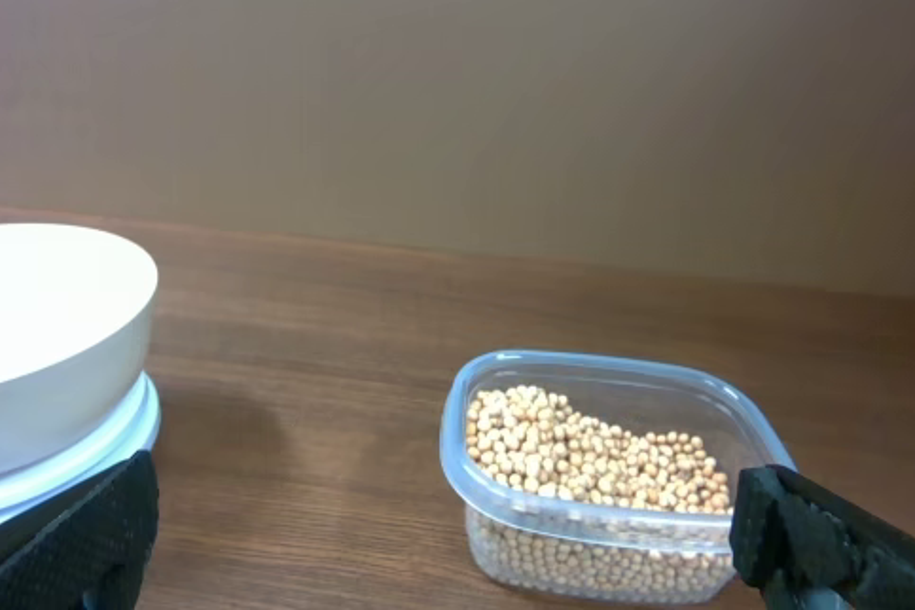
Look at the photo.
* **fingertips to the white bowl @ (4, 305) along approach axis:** 0.240 metres
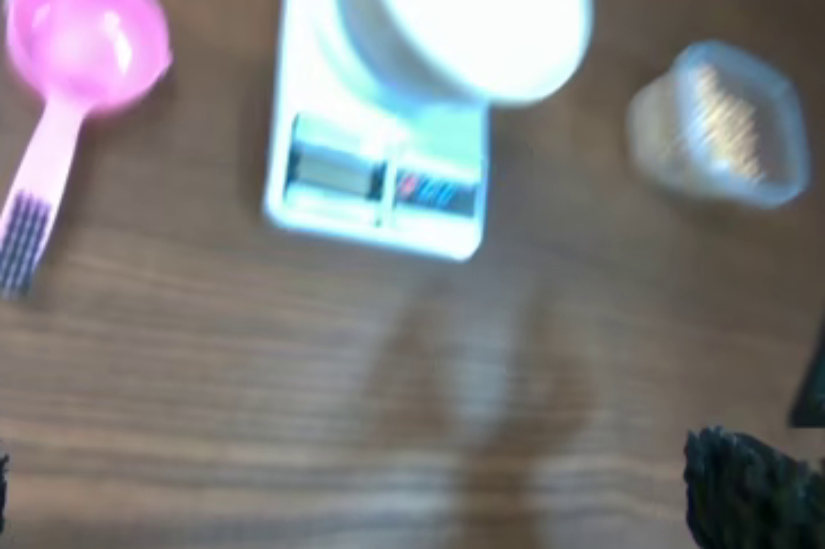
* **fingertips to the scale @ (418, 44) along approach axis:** 0.297 metres
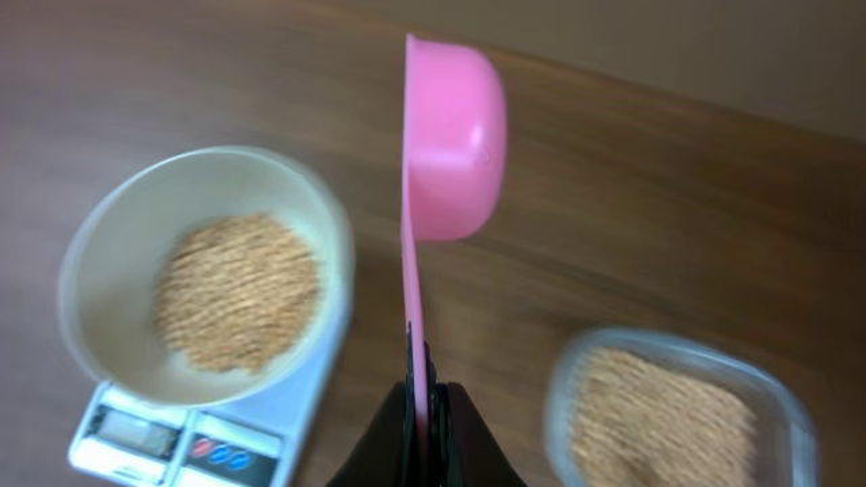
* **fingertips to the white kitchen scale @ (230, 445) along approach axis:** 0.149 metres
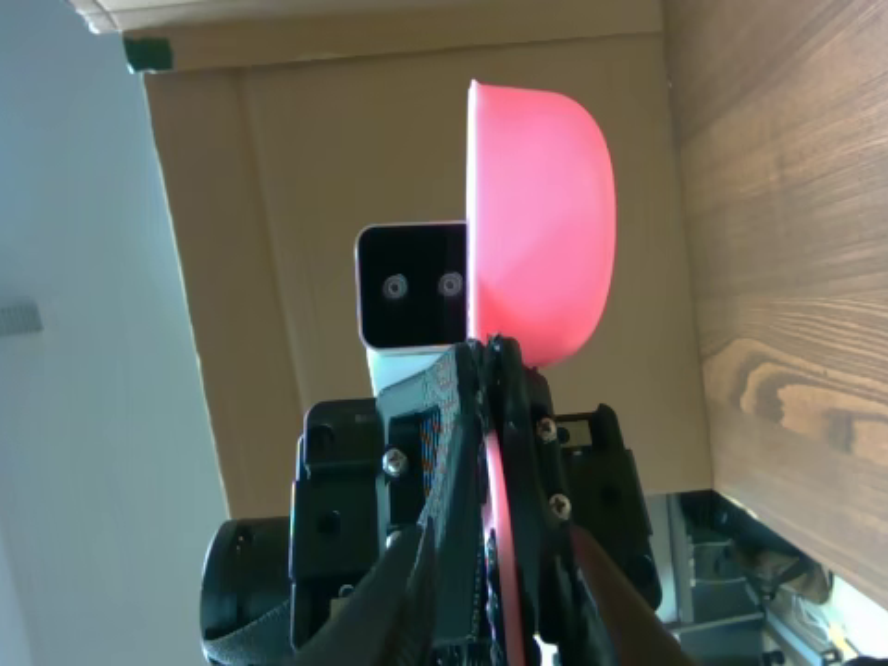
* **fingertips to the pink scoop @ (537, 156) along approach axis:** 0.061 metres
